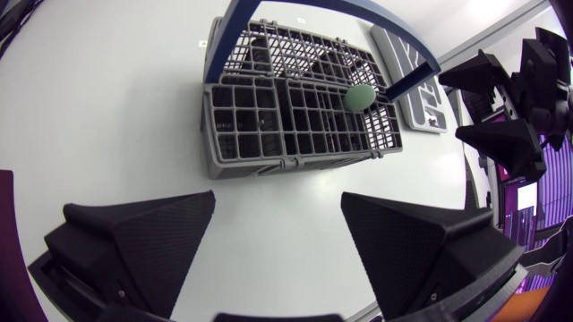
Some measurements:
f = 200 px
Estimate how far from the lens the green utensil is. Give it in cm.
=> 18.0 cm
